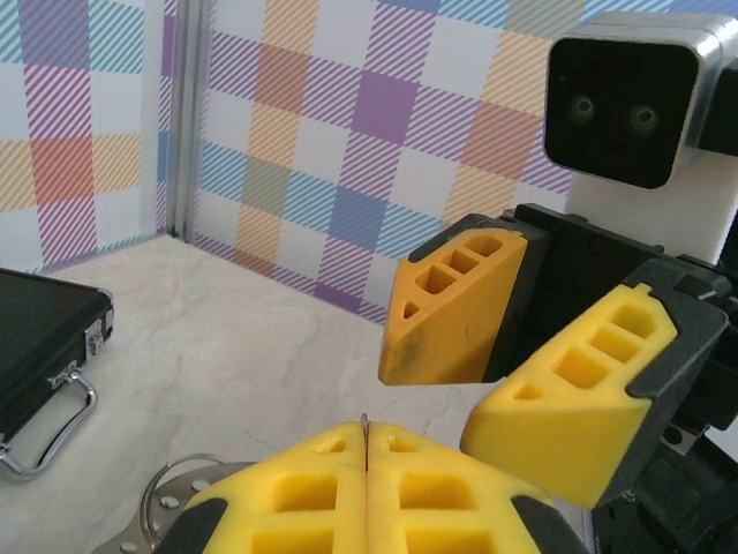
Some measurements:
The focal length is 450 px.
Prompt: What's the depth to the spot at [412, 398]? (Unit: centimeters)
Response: 55.1 cm.

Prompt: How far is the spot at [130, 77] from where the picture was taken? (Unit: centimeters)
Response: 67.0 cm.

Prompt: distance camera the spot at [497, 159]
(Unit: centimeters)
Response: 63.5 cm.

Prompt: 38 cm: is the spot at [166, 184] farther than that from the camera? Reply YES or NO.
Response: YES.

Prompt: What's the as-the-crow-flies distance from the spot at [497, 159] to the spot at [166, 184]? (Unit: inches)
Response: 22.5 in.

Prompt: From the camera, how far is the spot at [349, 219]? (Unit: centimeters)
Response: 74.6 cm.

